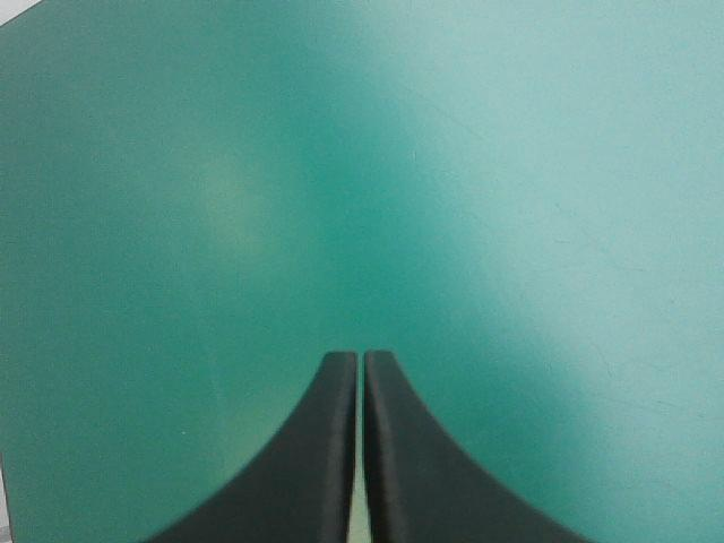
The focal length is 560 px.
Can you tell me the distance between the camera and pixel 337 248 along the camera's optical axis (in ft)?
1.28

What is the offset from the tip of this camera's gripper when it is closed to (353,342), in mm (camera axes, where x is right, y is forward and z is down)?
(-4, 253, 34)

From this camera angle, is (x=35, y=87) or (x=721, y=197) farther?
(x=35, y=87)

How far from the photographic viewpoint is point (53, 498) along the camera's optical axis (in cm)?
42.2

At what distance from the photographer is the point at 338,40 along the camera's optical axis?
1.383 ft

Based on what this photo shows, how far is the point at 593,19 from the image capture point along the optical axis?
14.41 inches

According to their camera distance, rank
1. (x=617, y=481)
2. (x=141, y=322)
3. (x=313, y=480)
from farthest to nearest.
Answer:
(x=141, y=322) → (x=617, y=481) → (x=313, y=480)

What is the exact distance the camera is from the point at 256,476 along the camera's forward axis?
7.2 cm

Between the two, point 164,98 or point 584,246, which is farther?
point 164,98

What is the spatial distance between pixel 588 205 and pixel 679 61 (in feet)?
0.34

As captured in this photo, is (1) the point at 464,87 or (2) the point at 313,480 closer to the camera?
(2) the point at 313,480

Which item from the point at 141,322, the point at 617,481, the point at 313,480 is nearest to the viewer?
the point at 313,480

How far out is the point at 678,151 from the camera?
33.6 centimetres

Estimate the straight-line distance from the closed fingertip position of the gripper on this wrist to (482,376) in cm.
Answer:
24.2

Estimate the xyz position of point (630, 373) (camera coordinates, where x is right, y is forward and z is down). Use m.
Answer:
(0.155, 0.321, 0.074)

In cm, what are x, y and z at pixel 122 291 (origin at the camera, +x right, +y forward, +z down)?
(-18.2, 43.8, 3.7)

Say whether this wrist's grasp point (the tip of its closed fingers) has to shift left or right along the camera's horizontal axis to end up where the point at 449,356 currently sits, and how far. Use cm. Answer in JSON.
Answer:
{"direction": "right", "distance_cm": 5.7}

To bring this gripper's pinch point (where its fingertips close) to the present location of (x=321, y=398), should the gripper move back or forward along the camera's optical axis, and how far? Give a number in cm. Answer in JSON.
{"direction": "back", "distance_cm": 2.6}

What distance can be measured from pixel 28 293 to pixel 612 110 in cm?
46.2

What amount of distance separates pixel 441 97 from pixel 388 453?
13.33 inches

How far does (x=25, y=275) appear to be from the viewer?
471 mm

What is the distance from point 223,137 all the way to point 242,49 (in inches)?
2.92

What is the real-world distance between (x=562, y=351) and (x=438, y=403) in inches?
3.20

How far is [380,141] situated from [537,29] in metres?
0.13

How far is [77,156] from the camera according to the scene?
479 mm

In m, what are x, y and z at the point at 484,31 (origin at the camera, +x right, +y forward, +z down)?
(0.088, 0.387, -0.146)

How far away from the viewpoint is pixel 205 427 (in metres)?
0.40
